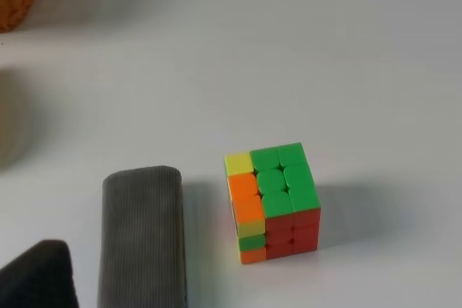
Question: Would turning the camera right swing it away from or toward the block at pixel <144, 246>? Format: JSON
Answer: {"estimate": "away from"}

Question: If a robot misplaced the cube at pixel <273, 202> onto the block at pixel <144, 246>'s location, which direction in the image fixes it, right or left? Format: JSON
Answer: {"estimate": "right"}

